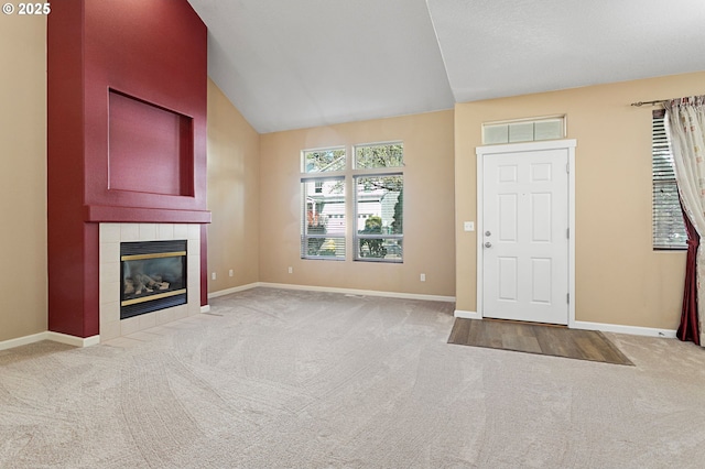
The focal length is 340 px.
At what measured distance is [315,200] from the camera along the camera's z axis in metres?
6.54

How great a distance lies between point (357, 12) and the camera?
4.14m

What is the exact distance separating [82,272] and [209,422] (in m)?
2.36

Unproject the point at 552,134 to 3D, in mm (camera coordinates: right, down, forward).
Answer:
(2412, -1203, 4129)

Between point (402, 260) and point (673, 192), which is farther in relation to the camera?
point (402, 260)

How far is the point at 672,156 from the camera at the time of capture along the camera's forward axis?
361 centimetres

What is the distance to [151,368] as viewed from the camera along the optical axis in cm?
282

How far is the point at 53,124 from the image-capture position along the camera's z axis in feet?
11.6

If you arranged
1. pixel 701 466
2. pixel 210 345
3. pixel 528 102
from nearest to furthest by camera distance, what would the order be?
pixel 701 466 < pixel 210 345 < pixel 528 102

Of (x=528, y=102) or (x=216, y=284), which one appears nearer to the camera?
(x=528, y=102)

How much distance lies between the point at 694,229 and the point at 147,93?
6136 millimetres

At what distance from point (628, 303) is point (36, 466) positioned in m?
5.09

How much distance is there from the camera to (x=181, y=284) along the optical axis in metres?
4.44

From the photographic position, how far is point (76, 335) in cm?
338

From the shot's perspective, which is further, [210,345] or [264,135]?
[264,135]

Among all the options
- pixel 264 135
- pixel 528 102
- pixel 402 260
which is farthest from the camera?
pixel 264 135

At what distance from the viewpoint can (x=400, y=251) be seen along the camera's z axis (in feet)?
19.2

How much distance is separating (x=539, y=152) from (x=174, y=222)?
4.55 meters

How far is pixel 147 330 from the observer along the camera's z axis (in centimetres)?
387

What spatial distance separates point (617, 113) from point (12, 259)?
21.4 feet

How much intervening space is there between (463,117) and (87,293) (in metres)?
4.68

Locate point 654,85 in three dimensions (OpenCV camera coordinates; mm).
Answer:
(3266, -1612, 3697)

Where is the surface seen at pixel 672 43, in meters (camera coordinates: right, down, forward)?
(2.96, -1.77, 3.17)
